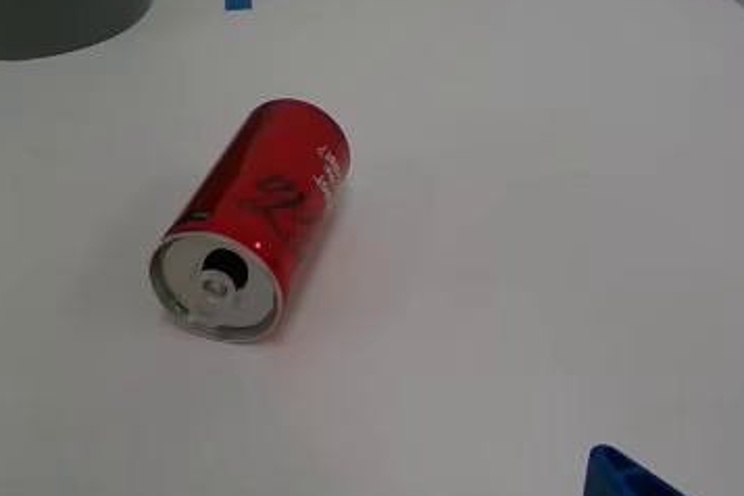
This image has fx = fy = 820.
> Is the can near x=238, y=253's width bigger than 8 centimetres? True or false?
False
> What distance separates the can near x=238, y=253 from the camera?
The can near x=238, y=253 sits about 11.5 inches away.
